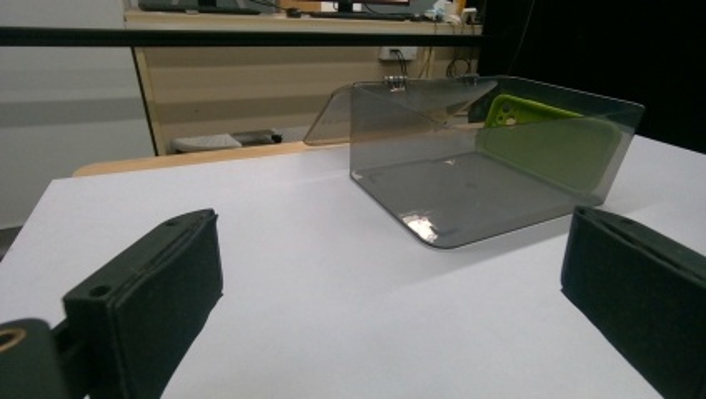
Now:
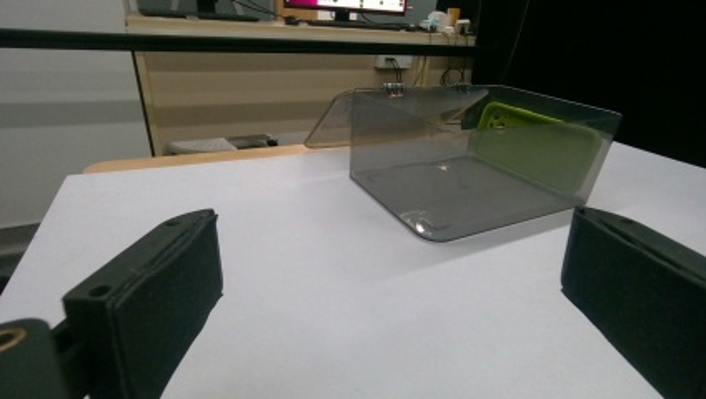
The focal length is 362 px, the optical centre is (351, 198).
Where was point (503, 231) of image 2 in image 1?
[514, 234]
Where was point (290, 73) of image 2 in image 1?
[293, 67]
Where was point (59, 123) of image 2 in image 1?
[61, 122]
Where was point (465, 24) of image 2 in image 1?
[471, 12]
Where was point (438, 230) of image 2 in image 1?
[444, 235]
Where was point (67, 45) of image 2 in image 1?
[64, 42]
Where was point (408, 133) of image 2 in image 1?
[410, 130]
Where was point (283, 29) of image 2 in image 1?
[285, 21]
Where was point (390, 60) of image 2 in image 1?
[394, 52]
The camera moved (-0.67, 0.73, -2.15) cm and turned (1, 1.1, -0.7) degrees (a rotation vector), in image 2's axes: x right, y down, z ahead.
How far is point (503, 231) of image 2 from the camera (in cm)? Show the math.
Same point in image 1: (514, 234)
Lens distortion: small
Without the rotation = (514, 234) rotated by (-1, -1.1, 0.7) degrees = (506, 242)
Parallax in y = 242 - 231 = 11 px
Pixels from centre = 242 - 198 = 44 px
Depth = (focal length * move down - pixels from centre * move ahead) / parallax = (362 * 0.73 - 44 * (-2.15)) / 11 = (264.26 - (-94.6)) / 11 = 358.86 / 11 = 32.6 cm
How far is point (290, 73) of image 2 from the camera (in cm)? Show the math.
Same point in image 1: (293, 67)
Lens distortion: small
Without the rotation = (293, 67) rotated by (-1, -1.1, 0.7) degrees = (288, 73)
Parallax in x = 288 - 290 = -2 px, too small to triangulate
Estimated depth: about 143.8 cm
